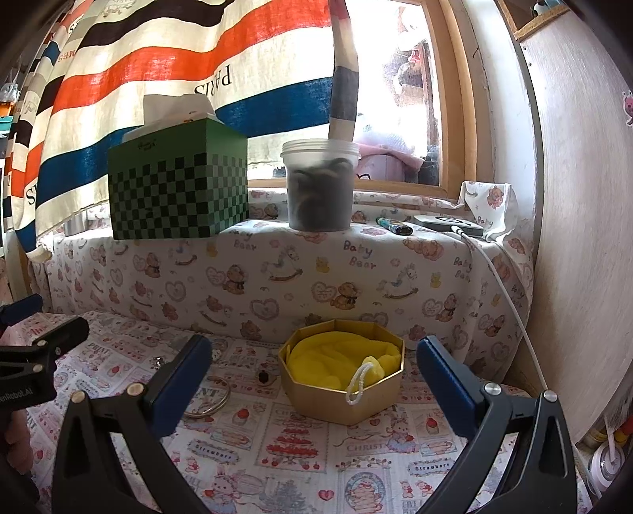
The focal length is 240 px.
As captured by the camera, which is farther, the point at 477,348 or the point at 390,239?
the point at 477,348

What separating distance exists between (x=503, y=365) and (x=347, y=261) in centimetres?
28.7

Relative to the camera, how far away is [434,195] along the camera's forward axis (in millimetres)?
373

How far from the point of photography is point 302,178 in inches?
10.11

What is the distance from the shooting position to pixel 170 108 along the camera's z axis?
0.805ft

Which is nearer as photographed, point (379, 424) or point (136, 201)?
point (379, 424)

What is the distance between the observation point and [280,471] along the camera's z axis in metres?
0.13

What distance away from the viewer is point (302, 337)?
0.27 meters

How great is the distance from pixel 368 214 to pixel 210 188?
219 mm

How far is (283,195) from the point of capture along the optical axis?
352 millimetres

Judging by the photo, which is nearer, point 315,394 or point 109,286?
point 315,394

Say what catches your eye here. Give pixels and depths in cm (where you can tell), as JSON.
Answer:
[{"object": "yellow pouch", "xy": [336, 362], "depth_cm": 23.9}, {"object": "gold octagonal box", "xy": [343, 399], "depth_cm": 16.7}, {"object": "small dark ring", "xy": [263, 376]}]

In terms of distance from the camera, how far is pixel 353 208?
0.35 m

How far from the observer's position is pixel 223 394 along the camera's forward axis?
0.20 meters

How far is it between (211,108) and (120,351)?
0.34 meters

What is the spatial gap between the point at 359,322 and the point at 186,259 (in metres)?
0.23

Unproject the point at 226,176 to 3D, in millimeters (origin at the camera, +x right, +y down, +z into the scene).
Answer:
(-108, -110, 267)

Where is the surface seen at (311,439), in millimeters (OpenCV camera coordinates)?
(-3, 141, 162)
